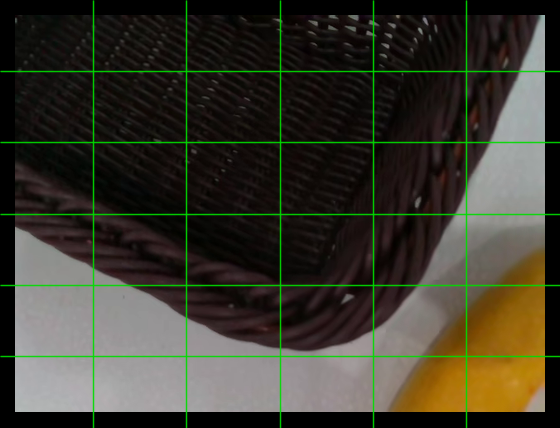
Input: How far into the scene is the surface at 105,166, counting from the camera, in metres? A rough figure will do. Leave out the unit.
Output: 0.32
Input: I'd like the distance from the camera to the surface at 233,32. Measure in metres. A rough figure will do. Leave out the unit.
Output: 0.36
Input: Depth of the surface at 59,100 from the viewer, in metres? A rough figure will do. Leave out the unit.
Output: 0.34
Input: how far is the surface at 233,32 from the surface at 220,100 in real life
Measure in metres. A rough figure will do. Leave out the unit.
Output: 0.06
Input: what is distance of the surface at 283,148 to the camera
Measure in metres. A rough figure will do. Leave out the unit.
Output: 0.32
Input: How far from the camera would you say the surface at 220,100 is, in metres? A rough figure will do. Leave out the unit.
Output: 0.34
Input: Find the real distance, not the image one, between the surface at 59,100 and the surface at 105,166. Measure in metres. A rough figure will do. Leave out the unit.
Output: 0.06
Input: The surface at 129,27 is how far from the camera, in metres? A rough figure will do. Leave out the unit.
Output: 0.36
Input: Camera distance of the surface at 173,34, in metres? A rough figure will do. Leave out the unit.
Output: 0.36
